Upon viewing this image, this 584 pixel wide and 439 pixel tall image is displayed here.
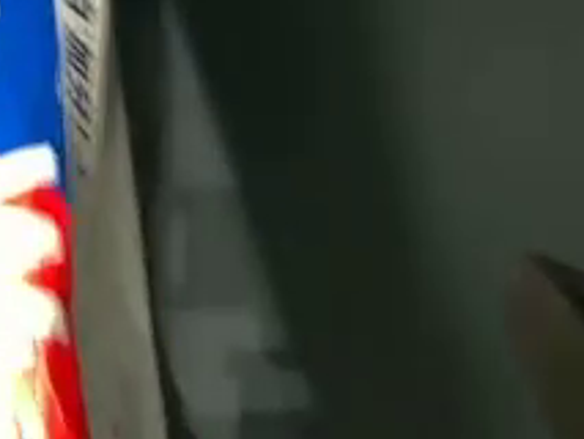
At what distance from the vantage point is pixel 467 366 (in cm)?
20.3

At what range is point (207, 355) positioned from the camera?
187mm

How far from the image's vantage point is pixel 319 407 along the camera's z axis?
19.0 centimetres

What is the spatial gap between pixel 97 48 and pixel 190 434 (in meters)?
0.080

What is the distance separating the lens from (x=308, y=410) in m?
0.190

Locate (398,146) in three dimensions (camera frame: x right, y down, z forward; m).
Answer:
(0.023, -0.016, 0.217)

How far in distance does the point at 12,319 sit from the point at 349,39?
125 mm

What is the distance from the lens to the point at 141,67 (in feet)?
0.665

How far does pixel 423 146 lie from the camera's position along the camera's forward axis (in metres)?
0.219

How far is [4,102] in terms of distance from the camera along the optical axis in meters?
0.131

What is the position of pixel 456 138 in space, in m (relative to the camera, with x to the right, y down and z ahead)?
(0.037, -0.018, 0.222)

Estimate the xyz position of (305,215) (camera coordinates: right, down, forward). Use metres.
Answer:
(0.002, -0.001, 0.204)

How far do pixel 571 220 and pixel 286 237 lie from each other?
0.222ft

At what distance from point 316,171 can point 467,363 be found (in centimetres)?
5.3

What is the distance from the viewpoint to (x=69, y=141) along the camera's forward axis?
137 millimetres

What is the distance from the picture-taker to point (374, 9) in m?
0.225

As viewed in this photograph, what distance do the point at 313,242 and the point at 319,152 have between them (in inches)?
0.85
